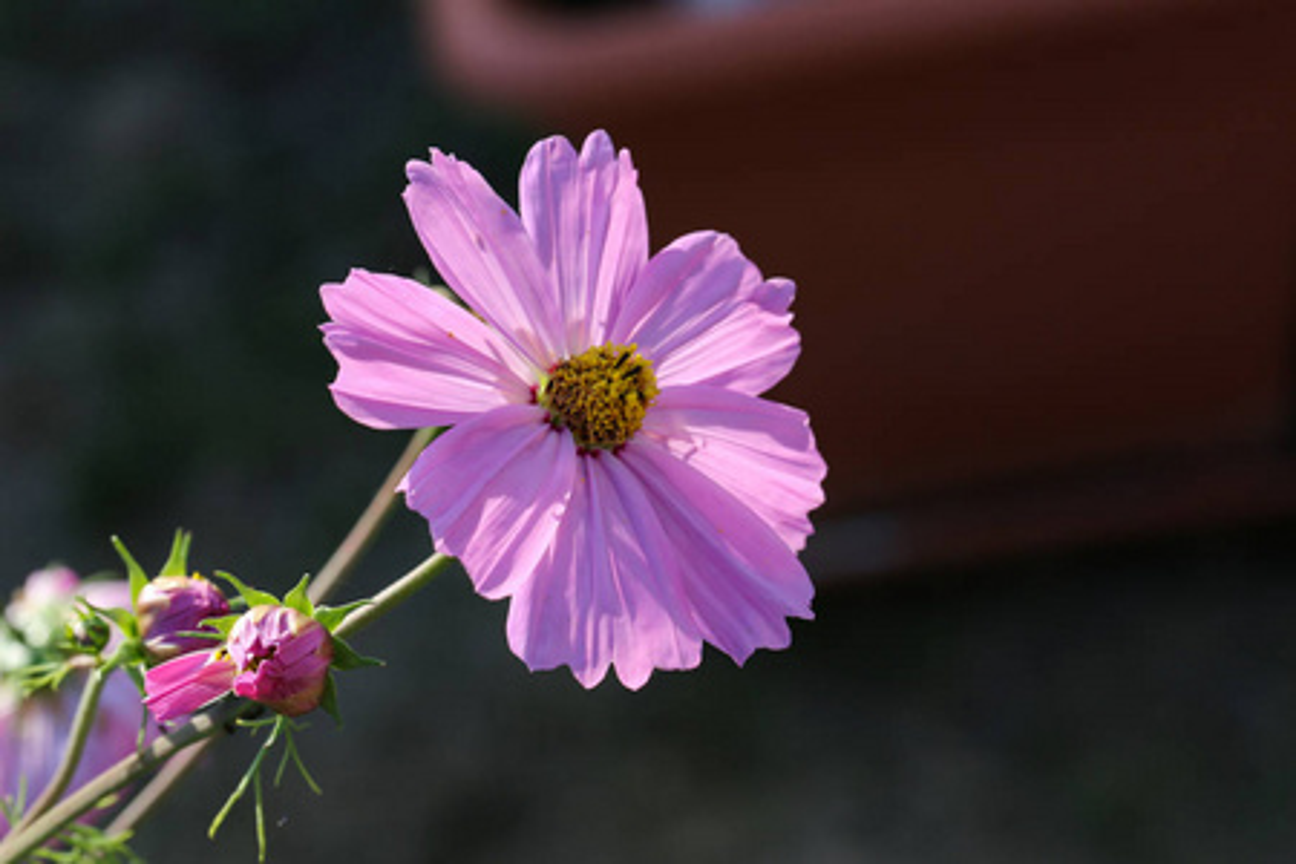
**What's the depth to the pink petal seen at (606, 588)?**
13.2 inches

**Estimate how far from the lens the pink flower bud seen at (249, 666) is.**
12.7 inches

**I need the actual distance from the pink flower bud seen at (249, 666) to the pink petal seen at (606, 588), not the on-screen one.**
1.8 inches

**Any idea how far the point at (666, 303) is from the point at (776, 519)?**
1.3 inches

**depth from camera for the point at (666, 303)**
14.0 inches

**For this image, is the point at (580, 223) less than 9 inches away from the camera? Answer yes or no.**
No

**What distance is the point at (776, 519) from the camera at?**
13.9 inches

